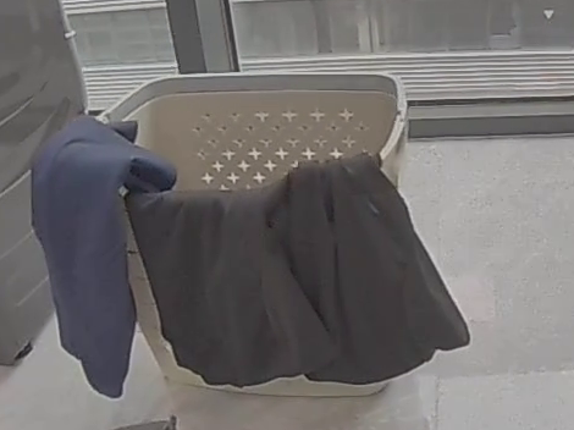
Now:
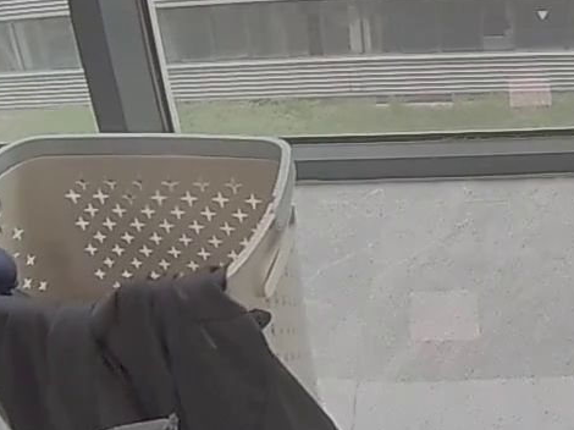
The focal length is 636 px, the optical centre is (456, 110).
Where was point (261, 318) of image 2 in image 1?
[402, 200]
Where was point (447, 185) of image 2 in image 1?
[495, 142]
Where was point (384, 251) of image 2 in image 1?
[446, 194]
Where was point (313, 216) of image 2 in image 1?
hidden
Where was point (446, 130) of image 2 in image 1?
[491, 95]
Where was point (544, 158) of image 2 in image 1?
out of view
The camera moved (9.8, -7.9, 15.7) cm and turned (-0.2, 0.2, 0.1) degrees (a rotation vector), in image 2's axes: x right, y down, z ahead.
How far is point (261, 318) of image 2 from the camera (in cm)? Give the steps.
Match in image 1: (402, 200)
Lens distortion: too large to triangulate
Estimated depth ≈ 49.6 cm
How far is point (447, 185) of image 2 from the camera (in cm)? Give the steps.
Match in image 1: (495, 142)
Lens distortion: small
Corrected for the turn = (495, 142) rotated by (0.2, -0.2, -0.1) degrees = (493, 140)
Shift in x = 493 − 447 = 46 px
Pixels from centre = 493 − 456 = 37 px
Depth = (focal length × move right − pixels from centre × move ahead) ÷ shift = (636 × 9.8 − 37 × 15.7) ÷ 46 = (6232.8 − 580.9) ÷ 46 = 5651.9 ÷ 46 = 122.9 cm
